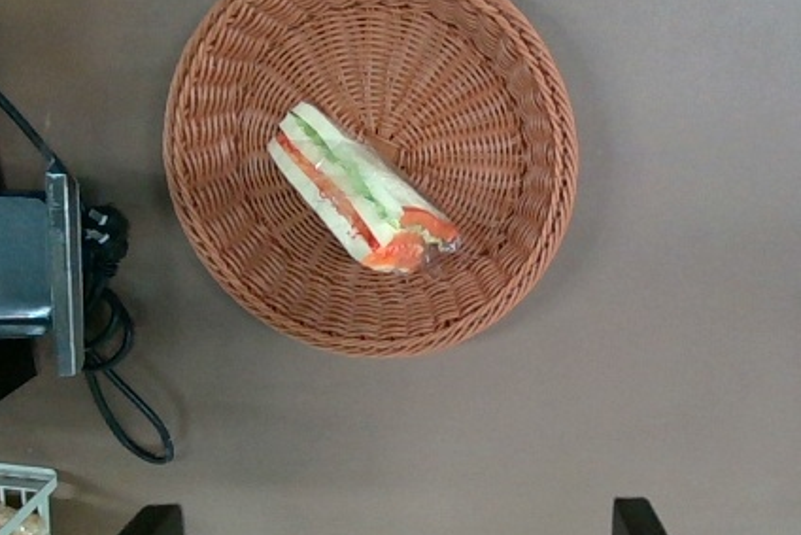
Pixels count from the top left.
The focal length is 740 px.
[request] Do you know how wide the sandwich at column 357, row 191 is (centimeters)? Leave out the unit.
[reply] 5.5
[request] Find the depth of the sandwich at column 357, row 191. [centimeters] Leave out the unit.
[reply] 47.4
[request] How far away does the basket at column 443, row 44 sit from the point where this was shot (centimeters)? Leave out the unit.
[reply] 53.2
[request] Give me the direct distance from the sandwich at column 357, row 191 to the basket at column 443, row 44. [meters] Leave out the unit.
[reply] 0.136
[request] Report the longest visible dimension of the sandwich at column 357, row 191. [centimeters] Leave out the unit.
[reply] 14.5
